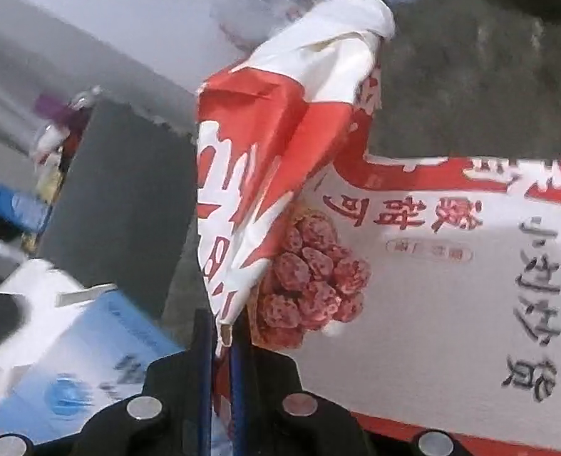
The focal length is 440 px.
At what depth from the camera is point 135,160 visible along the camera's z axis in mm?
1189

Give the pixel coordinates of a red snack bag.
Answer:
(436, 313)

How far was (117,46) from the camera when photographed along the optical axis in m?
1.074

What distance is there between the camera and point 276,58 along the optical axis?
106 mm

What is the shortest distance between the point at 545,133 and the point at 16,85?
1.490 m

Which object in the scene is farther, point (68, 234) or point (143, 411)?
point (68, 234)

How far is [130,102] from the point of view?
1.327 meters

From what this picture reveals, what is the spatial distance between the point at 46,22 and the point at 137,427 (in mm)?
1268

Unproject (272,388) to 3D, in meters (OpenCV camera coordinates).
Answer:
(-0.001, 0.033, 0.087)

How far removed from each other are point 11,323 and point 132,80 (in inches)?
47.46

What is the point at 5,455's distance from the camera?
2.24 inches

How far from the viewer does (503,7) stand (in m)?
0.681

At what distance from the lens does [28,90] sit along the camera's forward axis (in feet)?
4.178

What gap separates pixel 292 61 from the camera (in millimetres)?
105

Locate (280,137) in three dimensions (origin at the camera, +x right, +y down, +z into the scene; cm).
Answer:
(0.0, -2.1, 10.1)

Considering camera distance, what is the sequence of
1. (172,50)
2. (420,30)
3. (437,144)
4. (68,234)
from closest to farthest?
(437,144) < (420,30) < (68,234) < (172,50)

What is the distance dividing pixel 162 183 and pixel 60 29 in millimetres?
546

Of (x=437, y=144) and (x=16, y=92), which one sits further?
(x=16, y=92)
